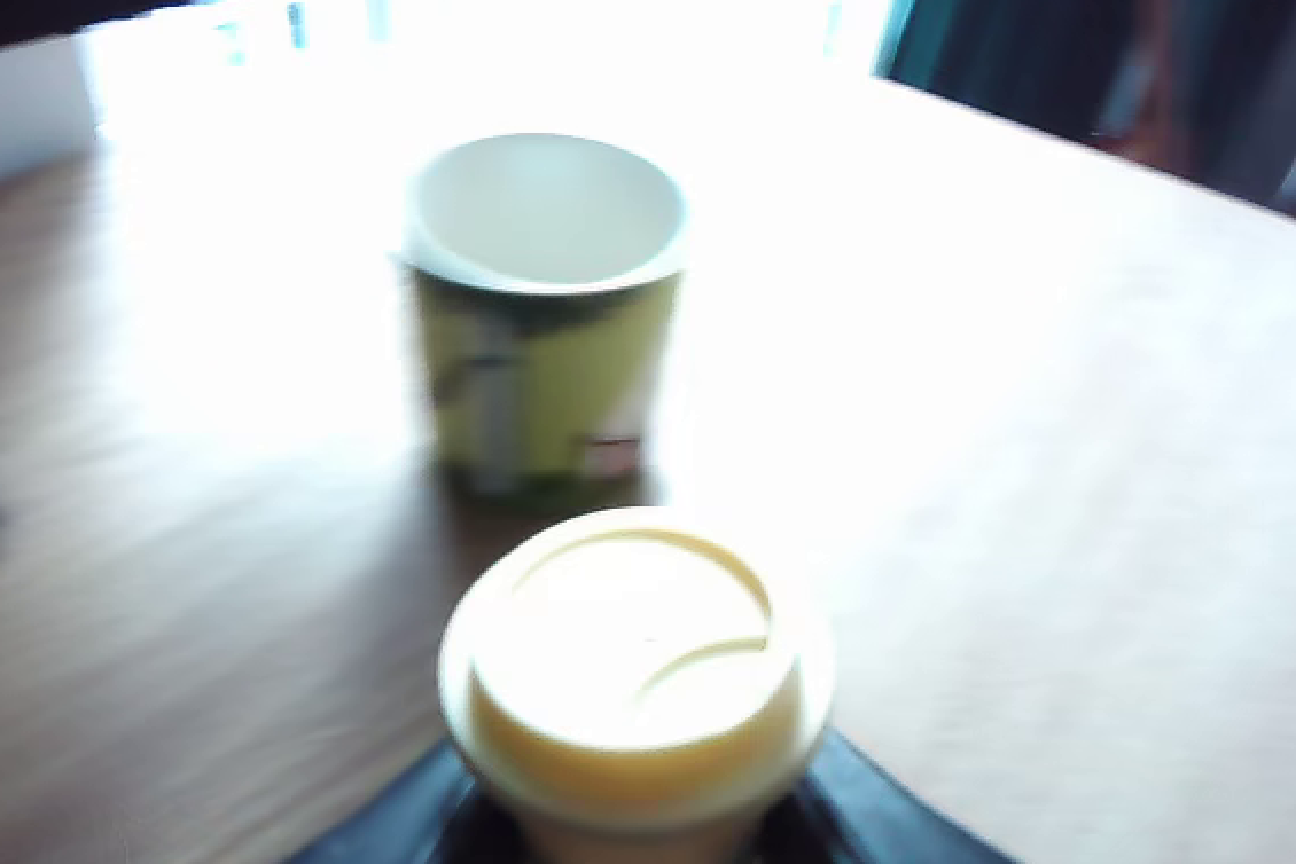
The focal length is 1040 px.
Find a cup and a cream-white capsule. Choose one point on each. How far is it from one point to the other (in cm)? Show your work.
Cup: pixel (544, 310), depth ≈ 23.9 cm
Cream-white capsule: pixel (638, 702), depth ≈ 8.8 cm
Difference across the image ≈ 5.8 cm
Depth difference = 23.9 − 8.8 = 15.1 cm
Distance = √(difference across the image² + depth difference²) = √(5.8² + 15.1²) = 16.2 cm
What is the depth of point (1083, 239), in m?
0.419
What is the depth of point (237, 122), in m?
0.463
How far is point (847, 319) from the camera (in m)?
0.371
